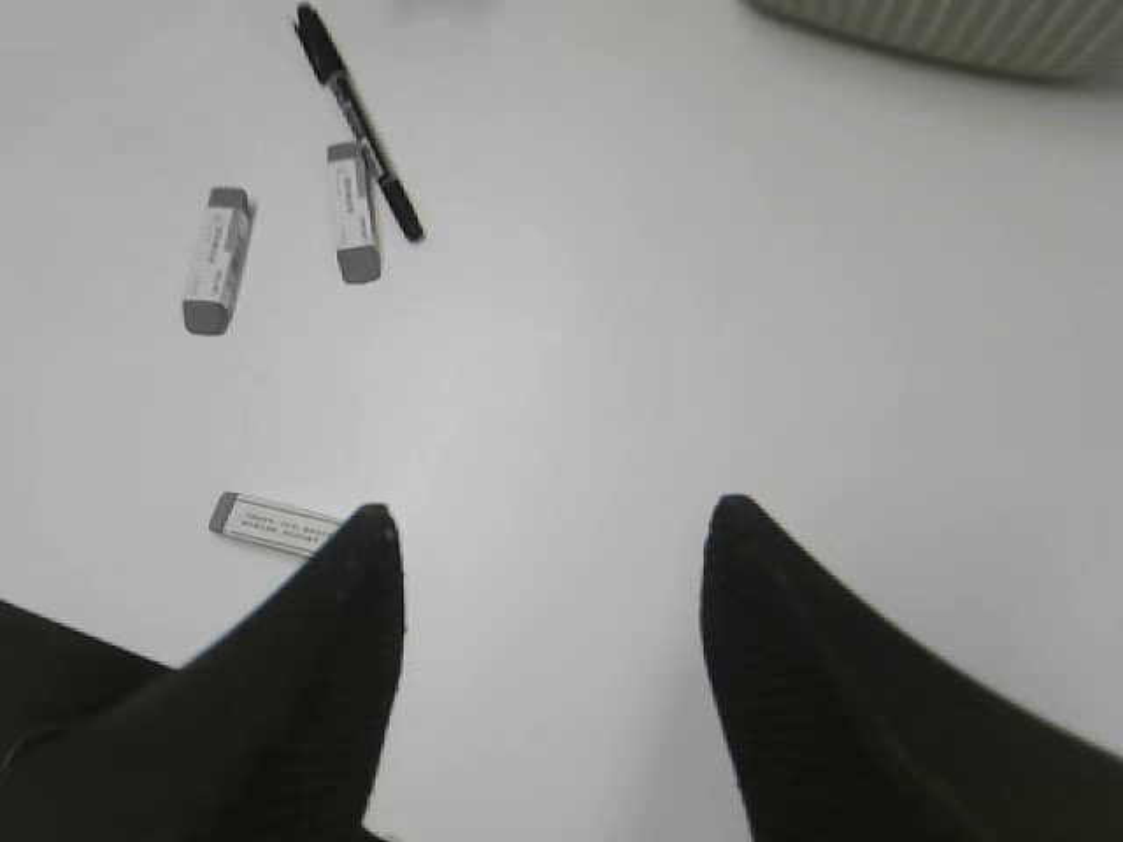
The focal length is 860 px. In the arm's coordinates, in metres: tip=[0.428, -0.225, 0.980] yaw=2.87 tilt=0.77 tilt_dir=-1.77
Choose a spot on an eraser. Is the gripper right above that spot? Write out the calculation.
Eraser: at (223, 237)
Spot straight below the gripper: (586, 644)
Error right in the picture ≈ -0.143 m
Error up in the picture ≈ 0.163 m
Picture right, in the arm's axes = (cos(yaw), sin(yaw)) = (cos(2.87), sin(2.87)) = (-0.963, 0.268)
Picture up, in the arm's axes = (-sin(yaw), cos(yaw)) = (-0.268, -0.963)
Move = error right × picture right + error up × picture up = -0.143 × (-0.963, 0.268) + 0.163 × (-0.268, -0.963) = (0.094, -0.195) m
New position = tip + move = (0.428, -0.225) + (0.094, -0.195) = (0.522, -0.420) m
Distance to move = √(0.094² + (-0.195)²) = 0.216 m
Lined up (within 0.02 m)? 0.216 ≥ 0.02, so no
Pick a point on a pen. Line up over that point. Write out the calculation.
Pen: at (329, 69)
Spot straight below the gripper: (586, 644)
Error right in the picture ≈ -0.110 m
Error up in the picture ≈ 0.254 m
Picture right, in the arm's axes = (cos(yaw), sin(yaw)) = (cos(2.87), sin(2.87)) = (-0.963, 0.268)
Picture up, in the arm's axes = (-sin(yaw), cos(yaw)) = (-0.268, -0.963)
Move = error right × picture right + error up × picture up = -0.110 × (-0.963, 0.268) + 0.254 × (-0.268, -0.963) = (0.038, -0.274) m
New position = tip + move = (0.428, -0.225) + (0.038, -0.274) = (0.466, -0.499) m
Distance to move = √(0.038² + (-0.274)²) = 0.277 m
Lined up before the move (within 0.02 m)? 0.277 ≥ 0.02, so no
